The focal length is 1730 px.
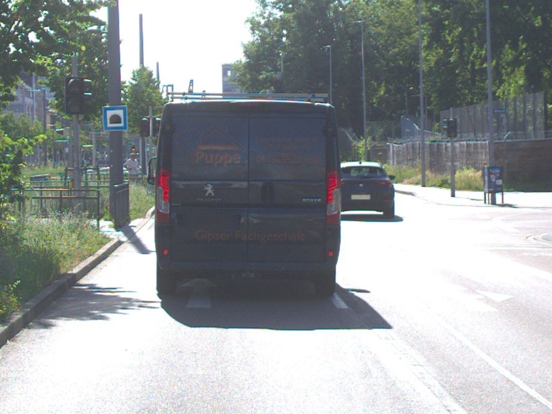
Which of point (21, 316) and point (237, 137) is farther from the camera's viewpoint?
point (237, 137)

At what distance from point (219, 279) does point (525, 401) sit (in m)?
8.30

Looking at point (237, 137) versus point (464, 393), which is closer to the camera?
point (464, 393)

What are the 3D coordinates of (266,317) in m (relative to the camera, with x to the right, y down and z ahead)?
(-0.09, 1.07, 16.89)

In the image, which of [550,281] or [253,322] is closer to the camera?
[253,322]

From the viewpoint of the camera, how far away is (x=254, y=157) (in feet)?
59.5

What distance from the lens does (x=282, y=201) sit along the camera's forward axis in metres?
18.3

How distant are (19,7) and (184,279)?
7.47 m

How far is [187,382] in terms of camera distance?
11.9 m

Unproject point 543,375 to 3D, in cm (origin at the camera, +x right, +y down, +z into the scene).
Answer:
(192, 120, 1251)

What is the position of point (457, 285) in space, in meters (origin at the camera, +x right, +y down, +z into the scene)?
(2.23, 0.96, 21.34)

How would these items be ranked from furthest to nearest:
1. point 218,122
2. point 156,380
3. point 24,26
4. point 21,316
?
point 24,26
point 218,122
point 21,316
point 156,380

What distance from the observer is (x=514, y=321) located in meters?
17.0

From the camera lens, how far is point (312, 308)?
58.8 feet

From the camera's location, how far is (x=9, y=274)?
1729 centimetres

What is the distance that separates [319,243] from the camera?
18.2 metres

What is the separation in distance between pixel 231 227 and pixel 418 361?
530 cm

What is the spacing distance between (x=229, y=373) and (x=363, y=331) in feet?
11.0

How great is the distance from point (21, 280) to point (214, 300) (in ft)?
7.79

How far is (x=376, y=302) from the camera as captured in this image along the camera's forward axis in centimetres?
1887

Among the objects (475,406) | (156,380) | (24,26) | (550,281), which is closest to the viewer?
(475,406)

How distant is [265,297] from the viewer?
19270 millimetres

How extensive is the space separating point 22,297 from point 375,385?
4.43m
